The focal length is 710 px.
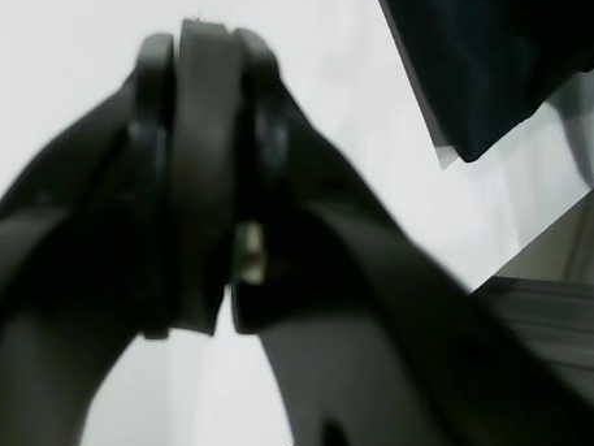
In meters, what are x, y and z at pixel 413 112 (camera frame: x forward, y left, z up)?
(0.368, -0.058, 0.057)

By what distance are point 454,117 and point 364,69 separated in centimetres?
6.1

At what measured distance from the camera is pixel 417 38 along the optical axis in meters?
0.365

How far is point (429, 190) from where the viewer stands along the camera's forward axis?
0.375 metres

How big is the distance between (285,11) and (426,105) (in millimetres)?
93

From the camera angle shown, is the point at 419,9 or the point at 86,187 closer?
the point at 86,187

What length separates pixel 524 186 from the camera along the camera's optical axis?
0.422m

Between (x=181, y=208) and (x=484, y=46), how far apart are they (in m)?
0.338

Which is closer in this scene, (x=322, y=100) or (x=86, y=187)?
(x=86, y=187)

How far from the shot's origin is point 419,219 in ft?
1.211

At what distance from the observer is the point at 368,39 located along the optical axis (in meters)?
0.349

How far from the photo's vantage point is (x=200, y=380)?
0.293 meters

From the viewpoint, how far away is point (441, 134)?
37.6 cm

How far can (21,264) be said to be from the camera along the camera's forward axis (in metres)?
0.074

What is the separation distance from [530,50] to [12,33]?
0.980 ft

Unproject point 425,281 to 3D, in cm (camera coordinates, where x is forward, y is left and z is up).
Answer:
(7.8, -1.3, -0.6)

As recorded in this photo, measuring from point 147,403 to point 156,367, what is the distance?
0.014m

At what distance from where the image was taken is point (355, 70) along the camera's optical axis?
0.345 meters

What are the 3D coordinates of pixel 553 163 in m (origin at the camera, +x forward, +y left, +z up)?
(0.436, -0.147, 0.037)
